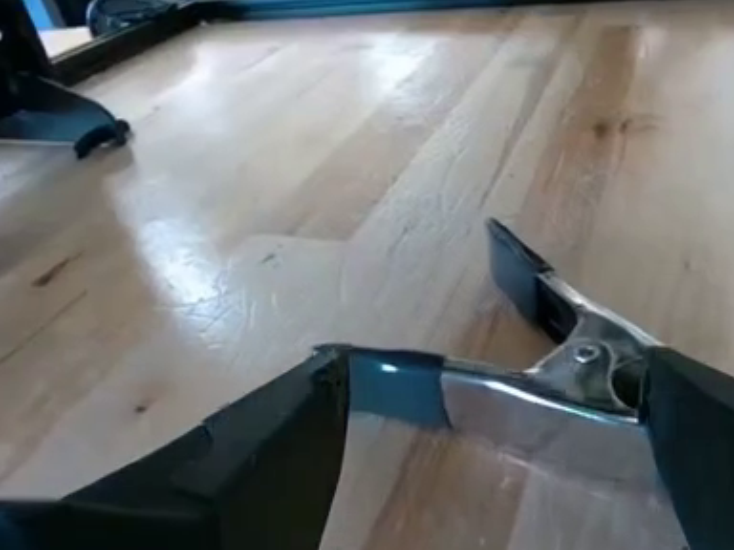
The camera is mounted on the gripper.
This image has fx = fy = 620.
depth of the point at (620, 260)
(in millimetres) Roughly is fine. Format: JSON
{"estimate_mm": 193}
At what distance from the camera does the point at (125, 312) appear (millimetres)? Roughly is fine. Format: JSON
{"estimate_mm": 228}
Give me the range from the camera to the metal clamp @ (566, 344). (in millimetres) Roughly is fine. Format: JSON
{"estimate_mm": 139}
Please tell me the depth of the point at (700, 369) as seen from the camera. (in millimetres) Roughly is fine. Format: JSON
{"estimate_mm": 89}
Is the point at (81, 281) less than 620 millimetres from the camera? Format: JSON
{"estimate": true}
